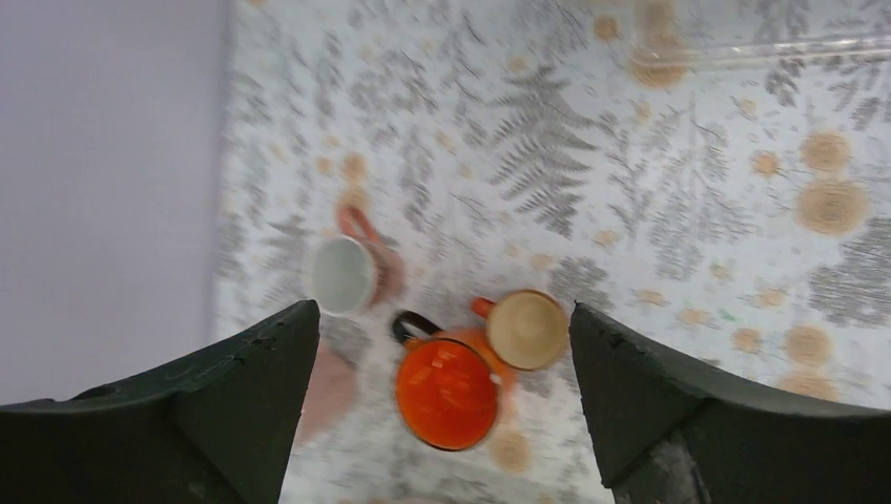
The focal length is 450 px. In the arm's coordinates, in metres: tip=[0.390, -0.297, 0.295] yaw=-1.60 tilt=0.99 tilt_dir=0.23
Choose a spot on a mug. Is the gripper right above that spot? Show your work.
Mug: pixel (354, 265)
Going straight down, the gripper lands at: (548, 298)
Offset right in the image ≈ -0.157 m
Offset up in the image ≈ 0.026 m
Image right, in the arm's axes = (cos(yaw), sin(yaw)) = (cos(-1.60), sin(-1.60)) = (-0.029, -1.000)
Image up, in the arm's axes = (-sin(yaw), cos(yaw)) = (1.000, -0.029)
Move = offset right · image right + offset up · image up = -0.157 · (-0.029, -1.000) + 0.026 · (1.000, -0.029) = (0.031, 0.156) m
Target = tip + move = (0.390, -0.297) + (0.031, 0.156) = (0.421, -0.141) m
Length of the move = √(0.031² + 0.156²) = 0.159 m
Lined up (within 0.02 m)? 0.159 ≥ 0.02, so no
